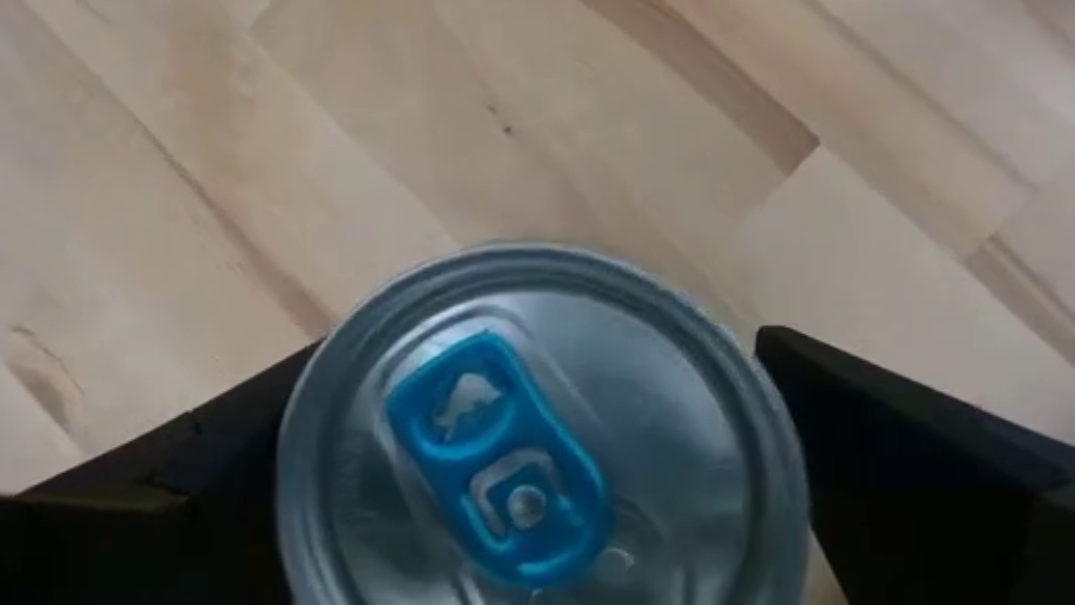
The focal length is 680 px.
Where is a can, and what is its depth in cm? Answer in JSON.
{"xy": [539, 446], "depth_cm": 6.7}
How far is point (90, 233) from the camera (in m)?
0.222
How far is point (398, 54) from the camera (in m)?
0.208
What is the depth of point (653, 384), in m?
0.069
